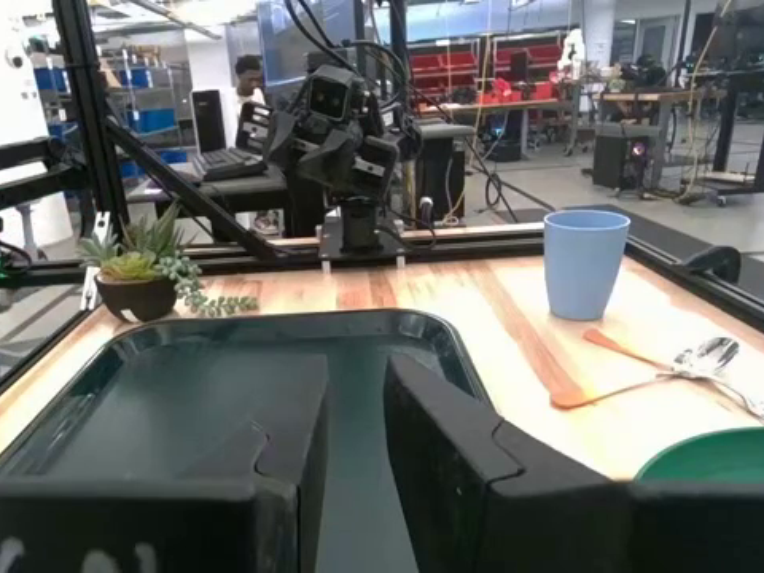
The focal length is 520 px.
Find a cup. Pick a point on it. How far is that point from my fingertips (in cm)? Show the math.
Where the fingertips would meet: pixel (357, 379), depth ≈ 10.9 cm
Cup: pixel (586, 263), depth ≈ 51.5 cm
Ahead = object depth − fingertip depth = 51.5 − 10.9 = 40.6 cm
Right of the fingertips ≈ 26.6 cm
Down from the fingertips ≈ -4.6 cm
Straight-line distance = √(ahead² + right² + down²) = √(40.6² + 26.6² + (-4.6)²) = 48.8 cm
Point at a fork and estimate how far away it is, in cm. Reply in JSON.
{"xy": [747, 400], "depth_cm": 39.0}
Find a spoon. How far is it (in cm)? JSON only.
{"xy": [710, 357], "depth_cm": 42.9}
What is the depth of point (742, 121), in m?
3.721
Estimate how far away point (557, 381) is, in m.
0.442
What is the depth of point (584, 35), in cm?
404.0
